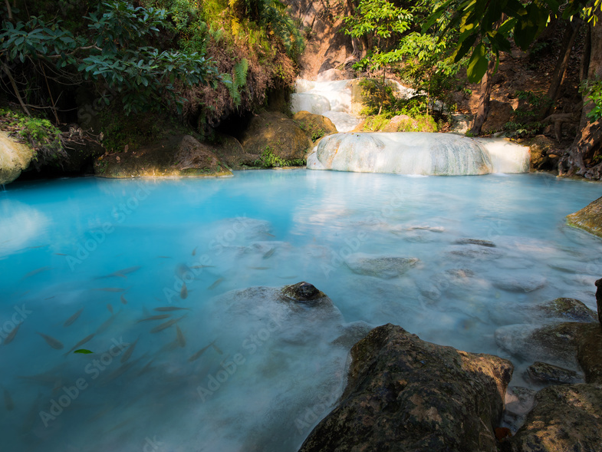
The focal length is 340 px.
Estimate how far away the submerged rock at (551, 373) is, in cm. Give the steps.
Endpoints: (526, 371), (582, 380)
Physical size: about 29.4 cm
Size in the image = sqrt((582 - 526)^2 + (380 - 371)^2) = 57 px
Distance = focal length * physical size / size in the image = 340 * 29.4 / 57 = 175.4 cm
